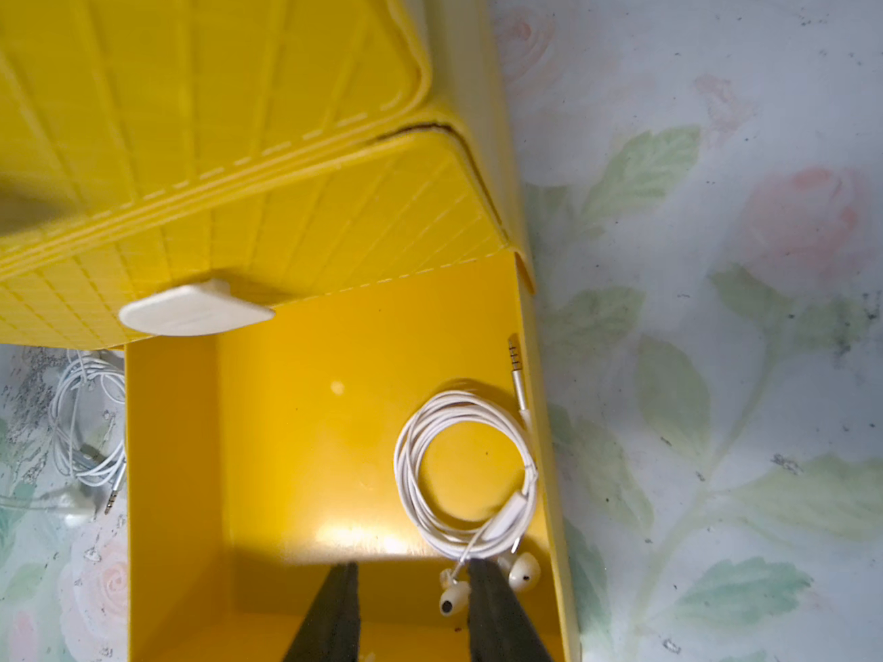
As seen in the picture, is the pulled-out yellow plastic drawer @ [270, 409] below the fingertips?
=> No
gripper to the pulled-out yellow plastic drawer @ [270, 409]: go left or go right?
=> Left
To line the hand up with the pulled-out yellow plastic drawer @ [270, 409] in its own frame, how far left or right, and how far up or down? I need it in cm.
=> Left: 7.4 cm, down: 6.7 cm
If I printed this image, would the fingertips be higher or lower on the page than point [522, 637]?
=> Higher
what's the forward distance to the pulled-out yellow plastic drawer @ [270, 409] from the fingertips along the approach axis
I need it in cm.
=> 14.4 cm
